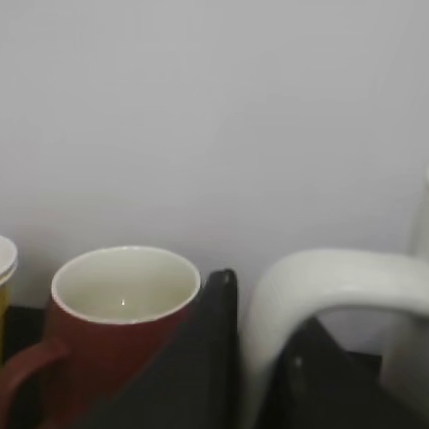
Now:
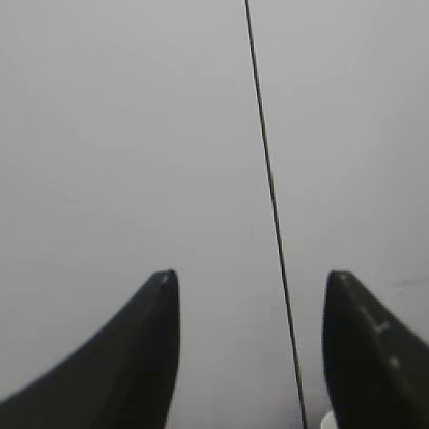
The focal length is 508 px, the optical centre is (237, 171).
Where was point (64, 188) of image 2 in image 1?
out of view
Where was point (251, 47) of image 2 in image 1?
out of view
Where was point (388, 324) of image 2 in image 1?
on the gripper
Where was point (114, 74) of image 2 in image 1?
out of view
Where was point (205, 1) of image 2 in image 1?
out of view
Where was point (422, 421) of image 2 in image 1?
on the gripper
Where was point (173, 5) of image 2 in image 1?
out of view
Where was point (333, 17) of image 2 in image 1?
out of view
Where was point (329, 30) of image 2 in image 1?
out of view
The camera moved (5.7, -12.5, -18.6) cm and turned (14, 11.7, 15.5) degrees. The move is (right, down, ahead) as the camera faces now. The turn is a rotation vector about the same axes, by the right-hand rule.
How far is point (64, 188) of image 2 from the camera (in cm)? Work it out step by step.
Same point in image 1: out of view, so can't triangulate
Depth ≈ 45.1 cm
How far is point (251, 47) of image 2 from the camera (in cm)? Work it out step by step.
Same point in image 1: out of view, so can't triangulate
Depth ≈ 46.8 cm
